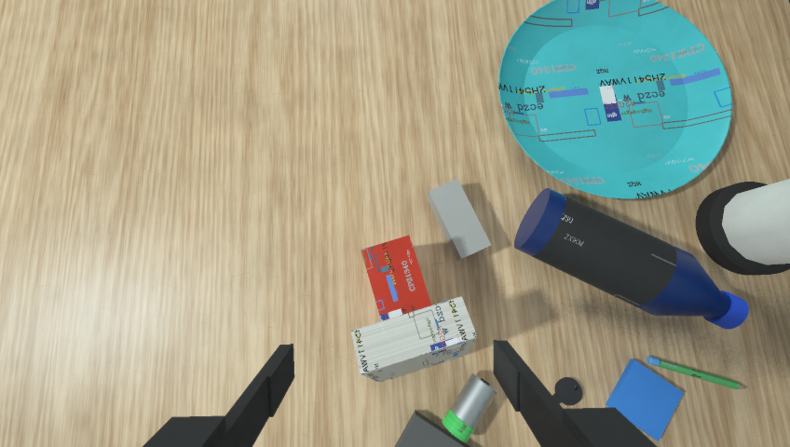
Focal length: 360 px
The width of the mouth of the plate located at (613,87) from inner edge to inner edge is 23.4 centimetres.
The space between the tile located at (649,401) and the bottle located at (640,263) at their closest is 4.6 centimetres.
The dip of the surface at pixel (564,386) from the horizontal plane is 1 deg.
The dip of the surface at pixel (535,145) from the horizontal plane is 26 deg.
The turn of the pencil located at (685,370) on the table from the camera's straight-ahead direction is 69 deg.
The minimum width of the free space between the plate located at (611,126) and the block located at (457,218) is 7.4 centimetres.
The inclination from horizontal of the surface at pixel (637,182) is 26 deg.
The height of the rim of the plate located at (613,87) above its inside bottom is 1.6 centimetres.
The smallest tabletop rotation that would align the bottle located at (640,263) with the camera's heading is 58 deg.
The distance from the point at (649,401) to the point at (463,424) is 17.3 centimetres.
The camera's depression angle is 79 deg.
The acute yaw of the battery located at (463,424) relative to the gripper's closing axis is 53 deg.
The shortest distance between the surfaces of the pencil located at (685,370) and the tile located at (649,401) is 0.5 centimetres.
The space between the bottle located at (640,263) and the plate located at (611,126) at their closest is 2.2 centimetres.
